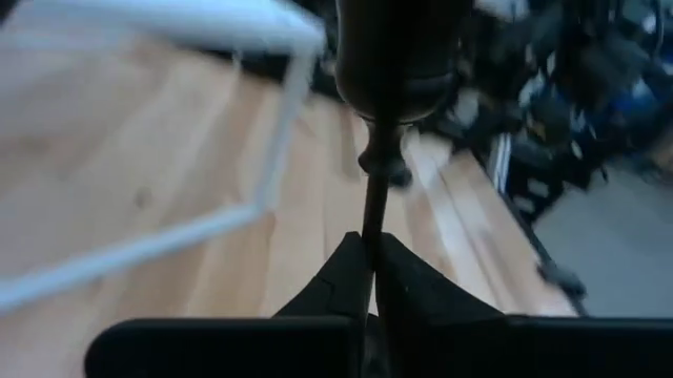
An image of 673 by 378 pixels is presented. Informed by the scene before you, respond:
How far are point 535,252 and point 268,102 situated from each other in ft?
1.438

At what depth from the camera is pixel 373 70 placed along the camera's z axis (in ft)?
0.254

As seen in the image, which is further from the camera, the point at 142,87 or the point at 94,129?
the point at 142,87

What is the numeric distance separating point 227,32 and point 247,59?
0.381 meters

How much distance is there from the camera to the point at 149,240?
25.2 centimetres

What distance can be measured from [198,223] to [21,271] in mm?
111

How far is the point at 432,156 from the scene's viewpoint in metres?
0.593

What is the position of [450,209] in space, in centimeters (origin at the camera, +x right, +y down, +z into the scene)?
(15.3, 2.4, 46.8)

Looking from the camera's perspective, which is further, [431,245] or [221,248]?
[431,245]

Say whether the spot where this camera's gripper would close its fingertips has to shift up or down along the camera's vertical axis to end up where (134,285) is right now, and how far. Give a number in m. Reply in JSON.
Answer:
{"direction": "down", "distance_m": 0.042}

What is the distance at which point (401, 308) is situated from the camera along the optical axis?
0.234 feet

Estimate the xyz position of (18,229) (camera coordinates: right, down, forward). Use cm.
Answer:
(-21.0, 2.4, 22.1)

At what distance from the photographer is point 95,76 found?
40.3 cm

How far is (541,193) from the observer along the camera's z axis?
2.389 feet

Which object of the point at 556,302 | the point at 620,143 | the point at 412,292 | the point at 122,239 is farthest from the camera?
the point at 620,143

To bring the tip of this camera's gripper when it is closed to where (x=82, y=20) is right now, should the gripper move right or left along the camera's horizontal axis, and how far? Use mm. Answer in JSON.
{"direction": "left", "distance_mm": 109}

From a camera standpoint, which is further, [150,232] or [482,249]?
[482,249]

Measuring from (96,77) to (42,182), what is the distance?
8.01 inches

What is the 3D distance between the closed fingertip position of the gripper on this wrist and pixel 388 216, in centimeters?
29.4

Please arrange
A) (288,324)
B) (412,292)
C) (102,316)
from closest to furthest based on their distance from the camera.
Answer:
(288,324)
(412,292)
(102,316)

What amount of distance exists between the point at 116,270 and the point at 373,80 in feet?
0.748

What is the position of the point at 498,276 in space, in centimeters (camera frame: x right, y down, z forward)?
(18.2, 9.6, 38.5)

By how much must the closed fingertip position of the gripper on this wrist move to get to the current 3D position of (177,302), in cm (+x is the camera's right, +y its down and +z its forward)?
(-11.7, 5.4, 11.4)

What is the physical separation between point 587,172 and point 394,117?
0.773 meters

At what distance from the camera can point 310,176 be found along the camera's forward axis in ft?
1.330

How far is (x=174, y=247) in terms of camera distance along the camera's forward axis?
0.840 ft

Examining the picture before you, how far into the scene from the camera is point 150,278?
230 millimetres
